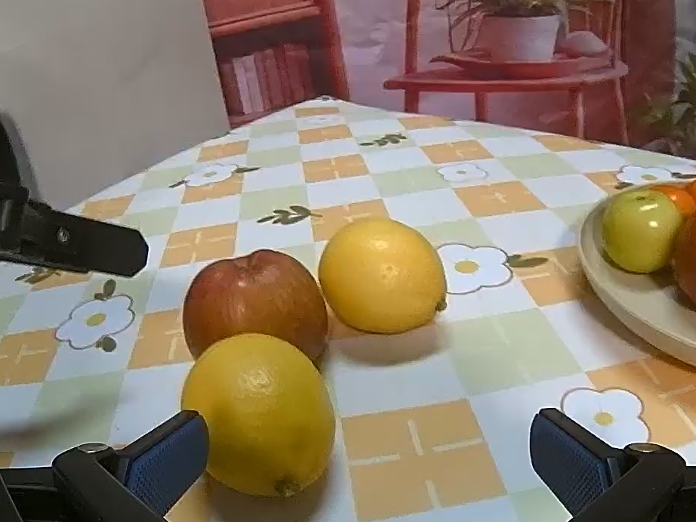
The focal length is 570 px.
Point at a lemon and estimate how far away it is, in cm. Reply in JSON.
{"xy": [259, 394], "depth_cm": 18.1}
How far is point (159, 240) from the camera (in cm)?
40.7
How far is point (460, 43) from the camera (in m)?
0.886
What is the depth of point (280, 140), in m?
0.581
